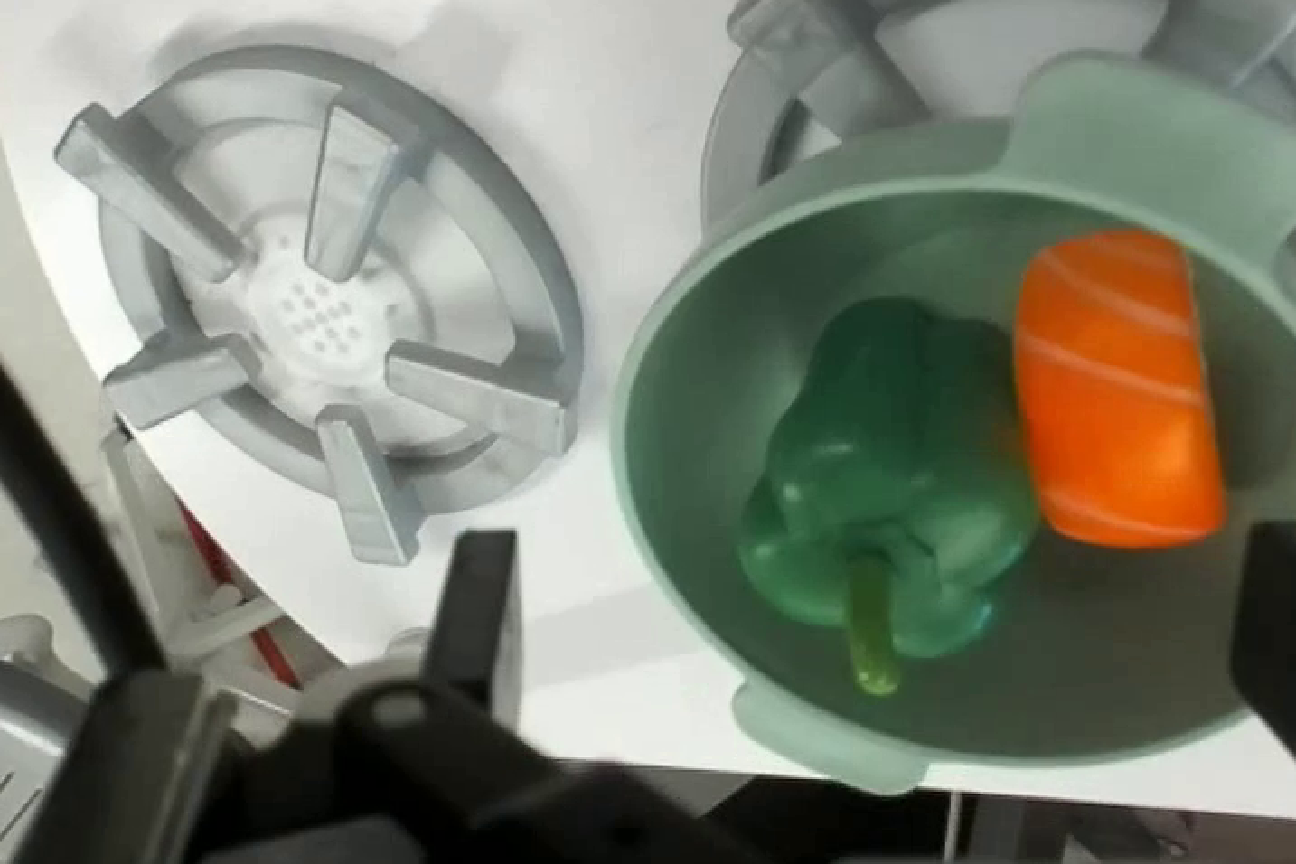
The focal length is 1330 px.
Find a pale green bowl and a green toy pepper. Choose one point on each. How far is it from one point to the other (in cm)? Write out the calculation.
Pale green bowl: pixel (700, 394), depth ≈ 24.2 cm
Green toy pepper: pixel (877, 481), depth ≈ 20.6 cm
Offset in the image plane ≈ 3.0 cm
Depth offset = 24.2 - 20.6 = 3.6 cm
Total distance = sqrt(offset in the image plane^2 + depth offset^2) = sqrt(3.0^2 + 3.6^2) = 4.7 cm
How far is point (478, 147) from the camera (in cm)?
29.4
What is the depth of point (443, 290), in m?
0.319
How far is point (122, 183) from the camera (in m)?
0.309
